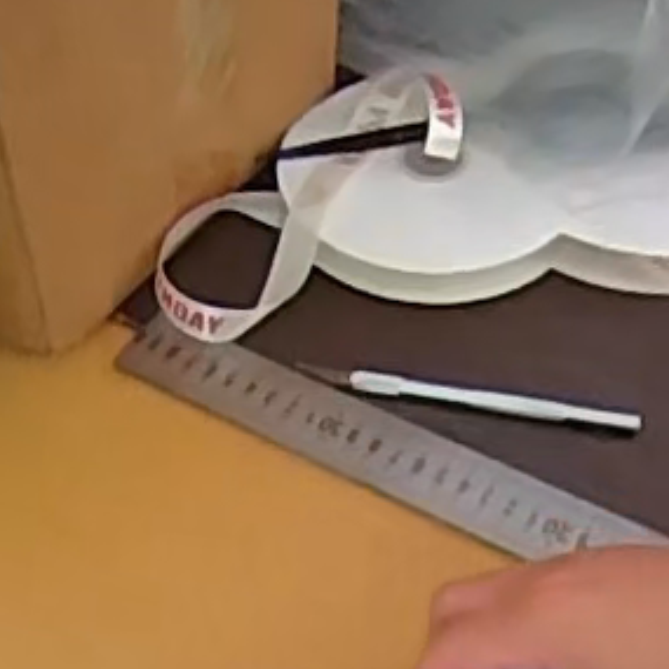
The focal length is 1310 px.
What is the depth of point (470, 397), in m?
0.56
